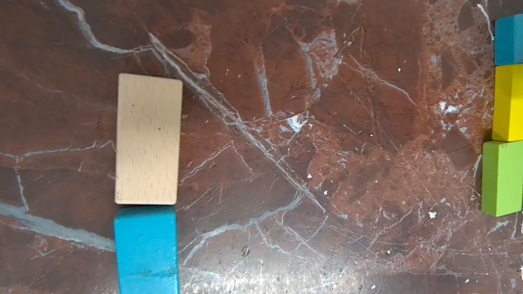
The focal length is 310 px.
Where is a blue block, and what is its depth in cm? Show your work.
Position in the image: (147, 253)
Edges: (118, 271), (177, 266)
Span in pixels = sqrt((177 - 118)^2 + (271 - 266)^2) = 59 px
True span: about 2.9 cm
Depth = focal length * true span / span in pixels = 310 * 2.9 / 59 = 15.2 cm
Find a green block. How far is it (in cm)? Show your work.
Position in the image: (503, 153)
Edges: (502, 215), (503, 142)
Span in pixels = sqrt((503 - 502)^2 + (215 - 142)^2) = 73 px
True span: about 5.0 cm
Depth = focal length * true span / span in pixels = 310 * 5.0 / 73 = 21.2 cm
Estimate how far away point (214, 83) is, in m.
0.169
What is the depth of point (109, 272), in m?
0.166
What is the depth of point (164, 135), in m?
0.151
